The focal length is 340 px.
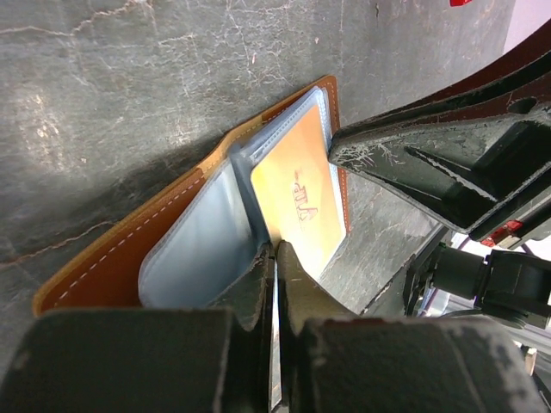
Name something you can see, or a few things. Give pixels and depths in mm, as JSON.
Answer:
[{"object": "card holder", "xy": [112, 267], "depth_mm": 98}, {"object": "credit card", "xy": [297, 194], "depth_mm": 151}, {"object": "table", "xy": [129, 86], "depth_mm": 95}]

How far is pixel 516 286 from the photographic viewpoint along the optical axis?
394 mm

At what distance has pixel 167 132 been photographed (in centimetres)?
10.8

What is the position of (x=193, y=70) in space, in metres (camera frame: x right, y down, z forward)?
(-0.029, -0.045, 0.110)

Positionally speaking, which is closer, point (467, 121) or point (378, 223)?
point (467, 121)

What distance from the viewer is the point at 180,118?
111 millimetres

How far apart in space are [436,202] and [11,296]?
175 millimetres

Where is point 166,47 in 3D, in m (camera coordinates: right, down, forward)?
(-0.034, -0.048, 0.101)

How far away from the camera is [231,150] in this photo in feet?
0.407

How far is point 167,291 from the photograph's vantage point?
0.109 m

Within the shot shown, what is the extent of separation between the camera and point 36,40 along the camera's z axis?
7.6cm

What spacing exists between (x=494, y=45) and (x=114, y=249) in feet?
1.961

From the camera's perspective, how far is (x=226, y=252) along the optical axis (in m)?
0.128

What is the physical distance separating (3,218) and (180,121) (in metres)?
0.055

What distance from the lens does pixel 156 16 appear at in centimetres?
9.6

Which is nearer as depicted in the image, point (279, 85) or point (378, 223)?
point (279, 85)

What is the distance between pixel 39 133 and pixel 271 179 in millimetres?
76

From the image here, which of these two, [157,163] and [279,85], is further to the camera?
[279,85]
